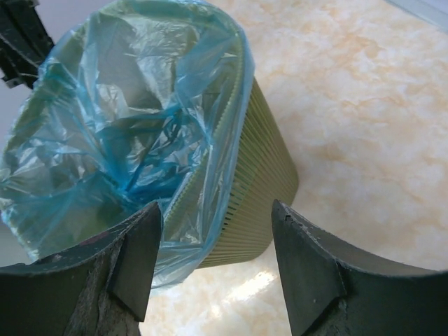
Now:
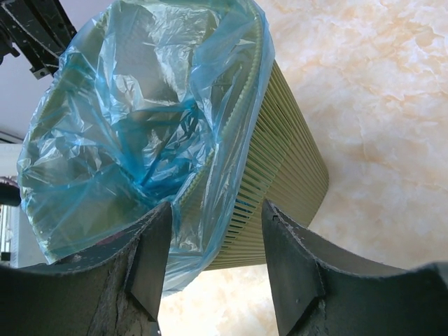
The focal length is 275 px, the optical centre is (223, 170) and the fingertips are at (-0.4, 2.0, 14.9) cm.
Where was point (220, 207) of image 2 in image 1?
[216, 201]
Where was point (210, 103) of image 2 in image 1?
[202, 109]
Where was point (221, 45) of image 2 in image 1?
[205, 57]
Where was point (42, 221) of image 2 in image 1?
[27, 231]
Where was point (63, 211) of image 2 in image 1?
[48, 220]
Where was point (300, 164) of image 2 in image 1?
[275, 164]
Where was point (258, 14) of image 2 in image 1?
[238, 31]
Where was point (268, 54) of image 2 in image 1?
[250, 66]
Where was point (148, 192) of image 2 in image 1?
[133, 198]
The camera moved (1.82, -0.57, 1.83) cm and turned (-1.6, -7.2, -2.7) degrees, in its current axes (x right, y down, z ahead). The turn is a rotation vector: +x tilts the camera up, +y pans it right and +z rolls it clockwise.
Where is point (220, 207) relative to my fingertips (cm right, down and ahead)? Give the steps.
Match in image 1: (216, 201)
Lens distortion: small
With the camera's turn undone = (216, 201) rotated by (1.6, 7.2, 2.7) degrees = (249, 194)
Parallax in x = 249 - 220 = 29 px
Pixels from centre = 249 - 223 = 26 px
Depth = (focal length * move right - pixels from centre * move ahead) / parallax = (275 * 1.82 - 26 * 1.83) / 29 = (500.5 - 47.58) / 29 = 452.92 / 29 = 15.6 cm
Right of the camera = (x - centre x) * depth / focal length = (220 - 223) * 15.6 / 275 = -0.2 cm
Down from the camera = (y - centre y) * depth / focal length = (207 - 170) * 15.6 / 275 = 2.1 cm
From the fingertips = (right, down, depth) - fingertips = (-0.2, 2.1, 15.6) - (-0.4, 2.0, 14.9) = (0.2, 0.1, 0.7) cm
Between the fingers? yes
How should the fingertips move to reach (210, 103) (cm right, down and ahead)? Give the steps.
Match in image 1: (202, 109)
Lens distortion: small
With the camera's turn undone = (202, 109) rotated by (1.6, 7.2, 2.7) degrees = (240, 101)
Parallax in x = 240 - 210 = 30 px
Pixels from centre = 240 - 223 = 17 px
Depth = (focal length * move right - pixels from centre * move ahead) / parallax = (275 * 1.82 - 17 * 1.83) / 30 = (500.5 - 31.11) / 30 = 469.39 / 30 = 15.6 cm
Right of the camera = (x - centre x) * depth / focal length = (210 - 223) * 15.6 / 275 = -0.7 cm
Down from the camera = (y - centre y) * depth / focal length = (103 - 170) * 15.6 / 275 = -3.8 cm
From the fingertips = (right, down, depth) - fingertips = (-0.7, -3.8, 15.6) - (-0.4, 2.0, 14.9) = (-0.3, -5.8, 0.7) cm
Between the fingers? no
